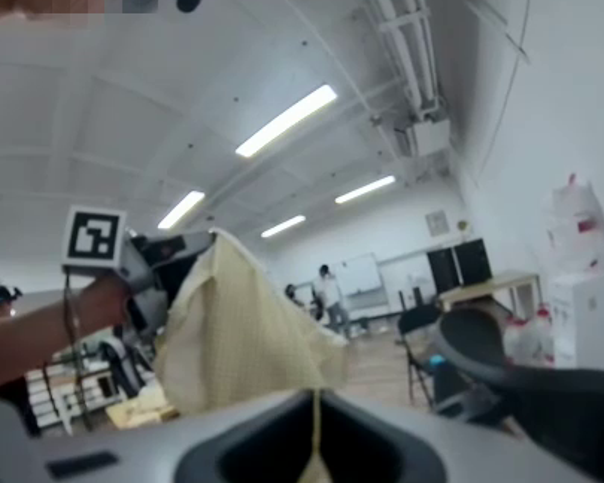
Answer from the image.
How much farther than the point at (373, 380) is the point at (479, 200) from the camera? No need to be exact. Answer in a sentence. The point at (479, 200) sits 0.9 metres further back.
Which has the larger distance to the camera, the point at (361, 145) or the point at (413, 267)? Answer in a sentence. My answer is the point at (413, 267).
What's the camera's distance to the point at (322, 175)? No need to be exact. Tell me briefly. 4.9 metres from the camera.
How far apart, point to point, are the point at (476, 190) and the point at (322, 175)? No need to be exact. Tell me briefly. Approximately 3.0 metres.
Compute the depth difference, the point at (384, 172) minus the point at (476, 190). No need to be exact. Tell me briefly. Looks like 1.6 metres.
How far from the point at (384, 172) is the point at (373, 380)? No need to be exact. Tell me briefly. Somewhere around 4.1 metres.
